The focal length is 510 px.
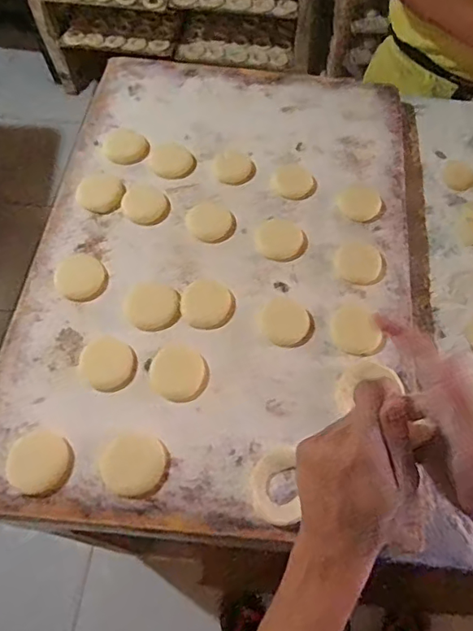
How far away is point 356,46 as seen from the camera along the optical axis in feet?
5.266

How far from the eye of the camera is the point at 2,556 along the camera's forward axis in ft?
4.967

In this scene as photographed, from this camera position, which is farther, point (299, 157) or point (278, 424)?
point (299, 157)

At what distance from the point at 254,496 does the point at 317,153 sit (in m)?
0.421

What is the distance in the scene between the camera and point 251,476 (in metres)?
0.496

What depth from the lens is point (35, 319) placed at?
57.2cm

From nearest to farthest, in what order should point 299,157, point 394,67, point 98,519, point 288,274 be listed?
point 98,519 → point 288,274 → point 299,157 → point 394,67

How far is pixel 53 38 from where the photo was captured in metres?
1.879

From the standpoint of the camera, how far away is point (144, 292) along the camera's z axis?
58.1cm

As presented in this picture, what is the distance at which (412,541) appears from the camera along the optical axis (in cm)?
48.3

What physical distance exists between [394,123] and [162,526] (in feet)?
1.852

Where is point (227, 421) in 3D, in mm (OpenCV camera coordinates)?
(-8, 102, 523)

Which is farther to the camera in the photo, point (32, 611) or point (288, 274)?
point (32, 611)

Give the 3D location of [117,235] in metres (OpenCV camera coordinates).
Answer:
(-0.139, -0.096, 0.612)

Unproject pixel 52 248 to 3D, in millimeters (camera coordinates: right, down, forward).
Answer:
(-211, -80, 607)

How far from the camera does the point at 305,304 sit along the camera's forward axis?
57.1 centimetres

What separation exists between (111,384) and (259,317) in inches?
6.57

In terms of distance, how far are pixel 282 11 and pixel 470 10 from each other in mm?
1162

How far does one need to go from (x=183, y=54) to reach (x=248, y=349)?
5.167ft

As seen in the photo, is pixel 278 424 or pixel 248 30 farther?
pixel 248 30

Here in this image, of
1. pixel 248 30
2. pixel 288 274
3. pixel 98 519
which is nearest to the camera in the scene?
pixel 98 519

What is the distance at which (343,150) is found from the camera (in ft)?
2.146

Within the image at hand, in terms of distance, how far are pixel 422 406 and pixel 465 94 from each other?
632 millimetres
